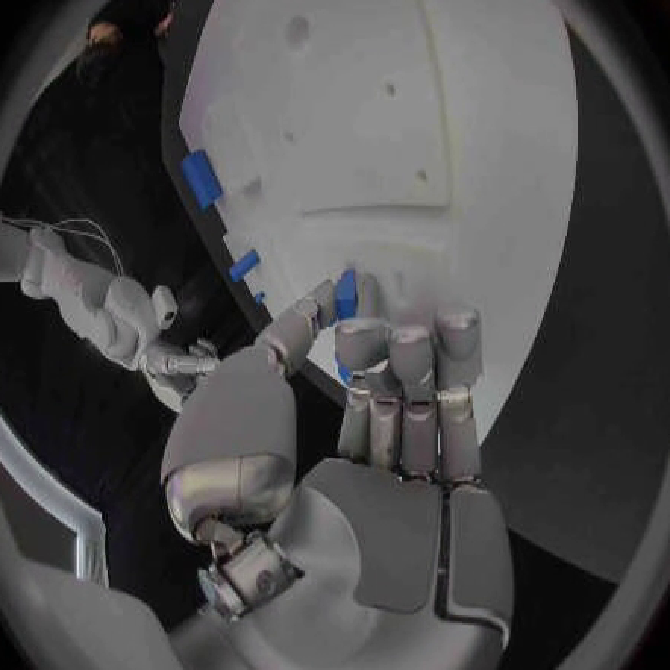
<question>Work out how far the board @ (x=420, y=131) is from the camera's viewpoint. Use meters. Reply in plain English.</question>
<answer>The range from the camera to the board @ (x=420, y=131) is 0.065 meters.</answer>
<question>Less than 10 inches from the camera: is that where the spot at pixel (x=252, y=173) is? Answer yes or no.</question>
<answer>yes</answer>
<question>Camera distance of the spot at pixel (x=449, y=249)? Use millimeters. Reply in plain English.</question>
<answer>Seen from the camera, the spot at pixel (x=449, y=249) lies at a depth of 94 millimeters.</answer>
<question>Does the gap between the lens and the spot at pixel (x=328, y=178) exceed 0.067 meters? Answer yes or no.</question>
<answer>yes</answer>
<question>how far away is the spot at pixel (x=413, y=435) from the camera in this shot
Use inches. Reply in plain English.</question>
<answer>Measured from the camera, the spot at pixel (x=413, y=435) is 3.2 inches away.</answer>
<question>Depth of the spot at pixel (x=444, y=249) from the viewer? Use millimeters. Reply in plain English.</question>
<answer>The distance from the camera to the spot at pixel (x=444, y=249) is 94 millimeters.</answer>
